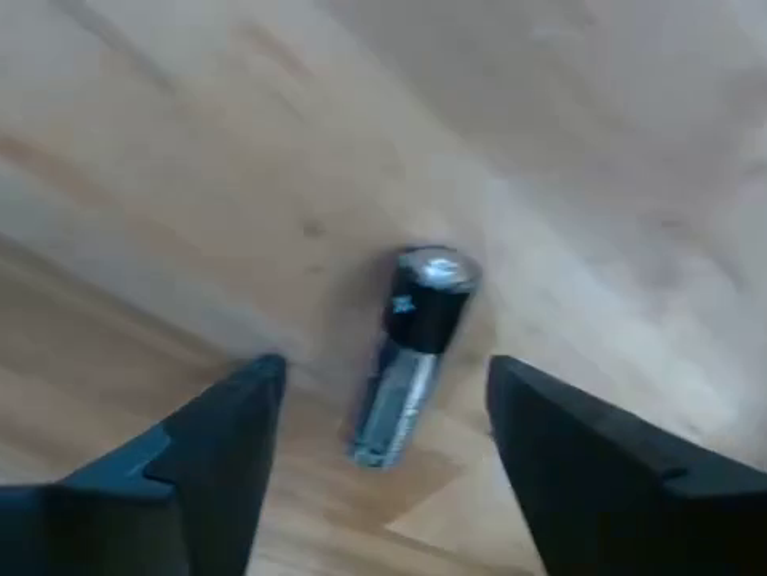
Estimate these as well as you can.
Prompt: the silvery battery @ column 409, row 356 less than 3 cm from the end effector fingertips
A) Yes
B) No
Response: A) Yes

